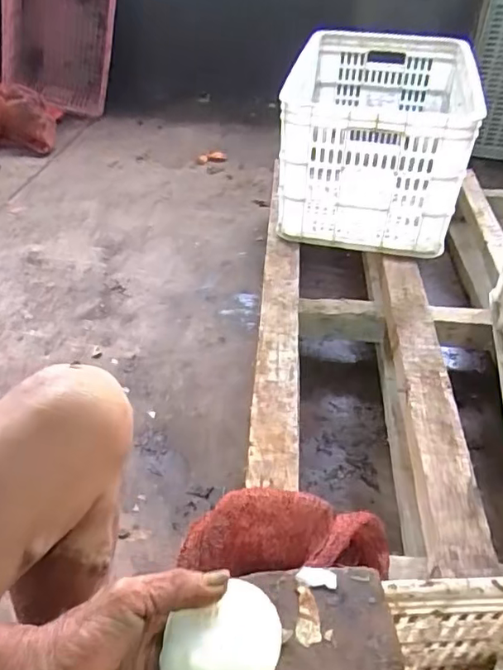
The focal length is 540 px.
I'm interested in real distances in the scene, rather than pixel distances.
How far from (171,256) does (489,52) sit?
124.0 centimetres

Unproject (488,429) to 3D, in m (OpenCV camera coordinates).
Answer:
(0.421, 0.168, 0.950)

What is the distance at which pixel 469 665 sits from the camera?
0.590 metres

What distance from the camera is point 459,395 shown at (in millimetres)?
1020

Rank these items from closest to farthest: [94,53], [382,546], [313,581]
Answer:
1. [313,581]
2. [382,546]
3. [94,53]

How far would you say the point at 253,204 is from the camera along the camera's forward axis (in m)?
1.532

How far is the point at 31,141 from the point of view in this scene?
168.3 cm

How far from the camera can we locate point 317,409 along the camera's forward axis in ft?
3.225

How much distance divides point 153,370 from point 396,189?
584 mm

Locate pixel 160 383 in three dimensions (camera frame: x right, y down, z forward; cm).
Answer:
(-17.0, 9.0, 99.7)

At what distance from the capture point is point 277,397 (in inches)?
31.81

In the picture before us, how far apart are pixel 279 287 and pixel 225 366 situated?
0.192 metres

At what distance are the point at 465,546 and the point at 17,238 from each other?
122.5 cm

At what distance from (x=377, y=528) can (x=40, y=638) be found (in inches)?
17.87

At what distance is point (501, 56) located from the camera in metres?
1.680

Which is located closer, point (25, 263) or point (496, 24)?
point (25, 263)

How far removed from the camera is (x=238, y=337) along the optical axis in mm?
1113

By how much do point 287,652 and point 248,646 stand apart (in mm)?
112

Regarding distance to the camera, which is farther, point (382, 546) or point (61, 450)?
point (382, 546)

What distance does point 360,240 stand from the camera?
44.59 inches

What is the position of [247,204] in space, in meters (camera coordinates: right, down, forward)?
(-0.011, -0.376, 1.545)

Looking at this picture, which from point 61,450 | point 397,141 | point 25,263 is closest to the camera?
point 61,450

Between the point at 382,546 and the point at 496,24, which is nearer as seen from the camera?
the point at 382,546
